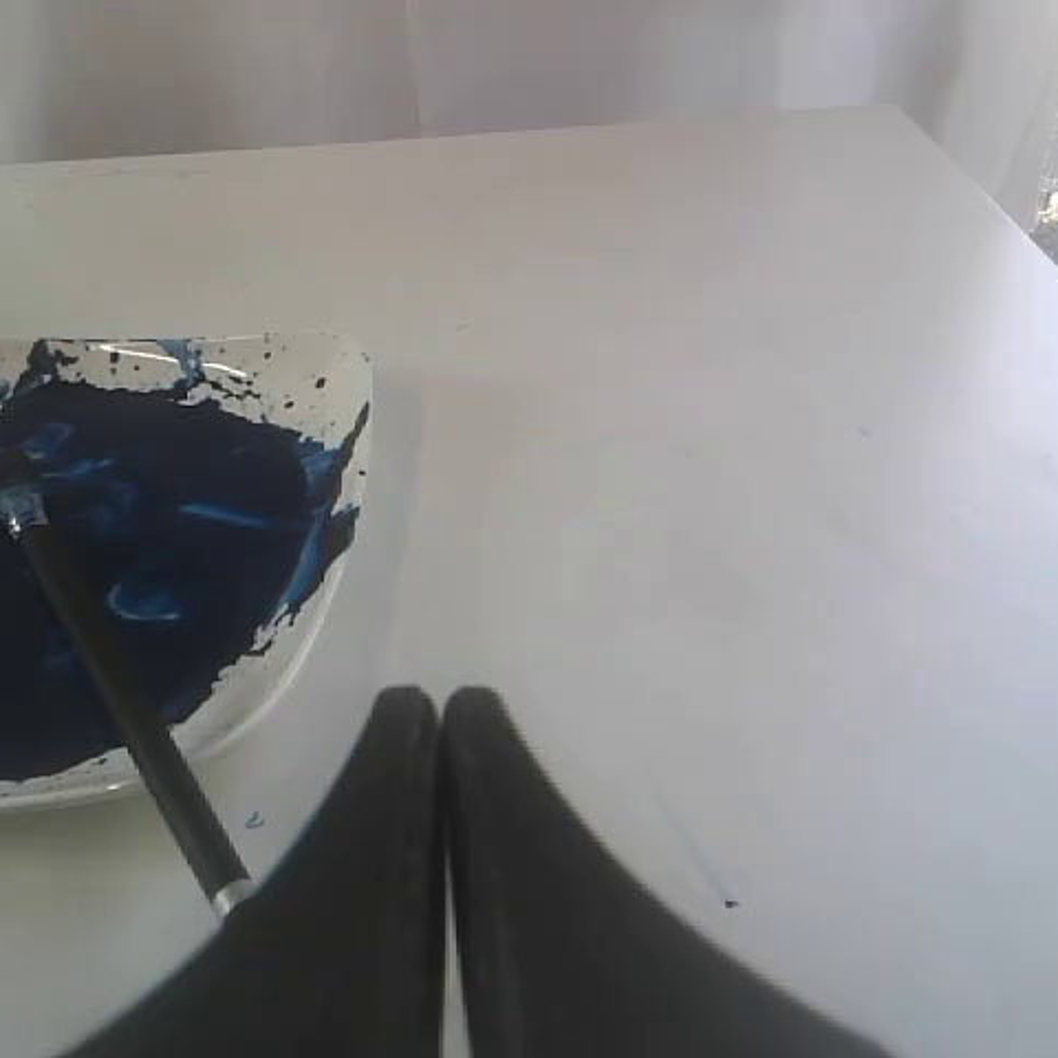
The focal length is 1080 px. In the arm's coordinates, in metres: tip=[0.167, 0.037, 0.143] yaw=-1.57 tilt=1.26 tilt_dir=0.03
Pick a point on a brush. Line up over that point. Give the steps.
Brush: pixel (109, 649)
Spot straight below the gripper: below the picture
Gap right in the picture ≈ -0.106 m
Gap up in the picture ≈ 0.164 m
Picture right, in the arm's axes = (cos(yaw), sin(yaw)) = (cos(-1.57), sin(-1.57)) = (0.001, -1.000)
Picture up, in the arm's axes = (-sin(yaw), cos(yaw)) = (1.000, 0.001)
Move = gap right × picture right + gap up × picture up = -0.106 × (0.001, -1.000) + 0.164 × (1.000, 0.001) = (0.164, 0.106) m
Goal = tip + move = (0.167, 0.037) + (0.164, 0.106) = (0.331, 0.143) m
Distance to move = √(0.164² + 0.106²) = 0.195 m
Lined up already (within 0.02 m)? 0.195 ≥ 0.02, so no
